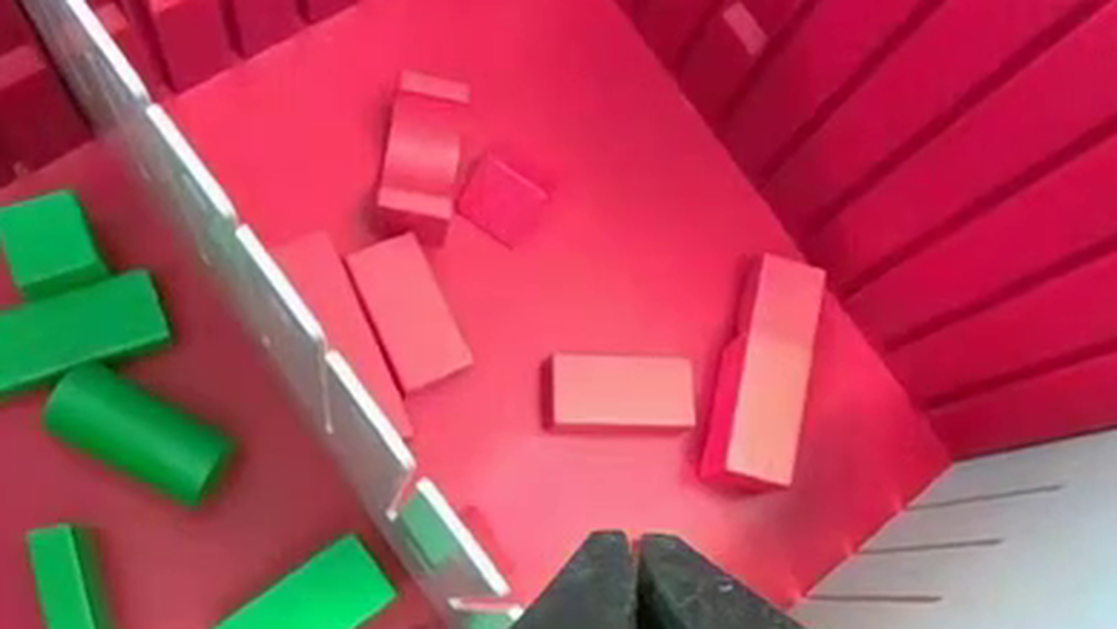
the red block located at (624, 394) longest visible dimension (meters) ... 0.060
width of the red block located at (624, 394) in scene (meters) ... 0.030
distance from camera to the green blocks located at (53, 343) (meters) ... 0.345
